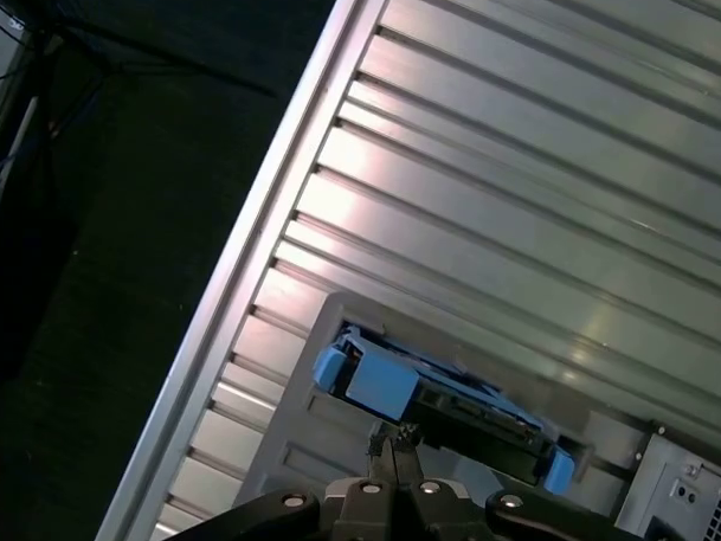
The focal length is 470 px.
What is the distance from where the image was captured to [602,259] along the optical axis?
0.358 meters

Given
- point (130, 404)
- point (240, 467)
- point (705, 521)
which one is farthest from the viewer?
point (130, 404)

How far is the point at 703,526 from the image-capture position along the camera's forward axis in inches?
11.42

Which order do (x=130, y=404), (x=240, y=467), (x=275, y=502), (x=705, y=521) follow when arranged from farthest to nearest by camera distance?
1. (x=130, y=404)
2. (x=240, y=467)
3. (x=705, y=521)
4. (x=275, y=502)

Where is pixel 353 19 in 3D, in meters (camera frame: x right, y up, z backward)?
(-0.005, 0.197, -0.365)

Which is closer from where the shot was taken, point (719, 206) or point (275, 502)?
point (275, 502)

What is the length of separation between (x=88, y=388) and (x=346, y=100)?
3.670 feet

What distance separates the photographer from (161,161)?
1.172m

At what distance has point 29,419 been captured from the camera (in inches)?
45.47

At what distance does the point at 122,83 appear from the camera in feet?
3.880

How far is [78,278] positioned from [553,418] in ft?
3.875

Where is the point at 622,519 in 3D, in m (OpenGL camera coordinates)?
(0.195, -0.185, -0.342)

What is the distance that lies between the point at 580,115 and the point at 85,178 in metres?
1.194

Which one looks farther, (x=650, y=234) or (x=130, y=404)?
(x=130, y=404)

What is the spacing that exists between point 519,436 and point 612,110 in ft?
0.921

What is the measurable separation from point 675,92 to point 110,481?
1345 mm

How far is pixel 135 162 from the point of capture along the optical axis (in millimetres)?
1174

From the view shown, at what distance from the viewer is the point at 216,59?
118.4 centimetres

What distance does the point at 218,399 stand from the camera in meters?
0.358

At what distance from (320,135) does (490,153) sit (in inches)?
5.22

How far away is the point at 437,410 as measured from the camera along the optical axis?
204 millimetres

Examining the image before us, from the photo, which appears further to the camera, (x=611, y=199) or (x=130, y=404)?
(x=130, y=404)

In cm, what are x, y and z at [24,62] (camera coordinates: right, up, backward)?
(-75.6, 46.8, -104.8)
